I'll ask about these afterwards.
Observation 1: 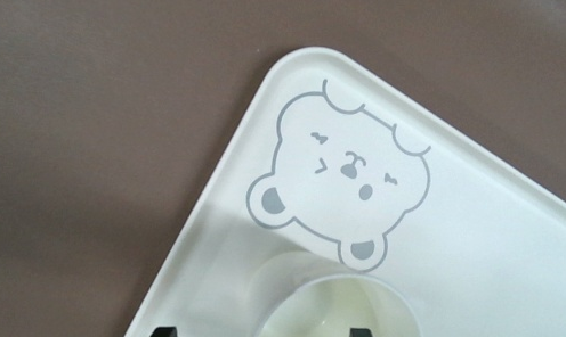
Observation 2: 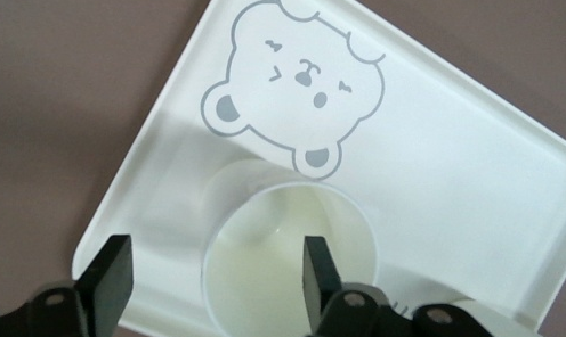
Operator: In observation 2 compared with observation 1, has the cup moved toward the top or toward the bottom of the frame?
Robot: Toward the top
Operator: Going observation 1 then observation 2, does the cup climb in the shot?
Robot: Yes
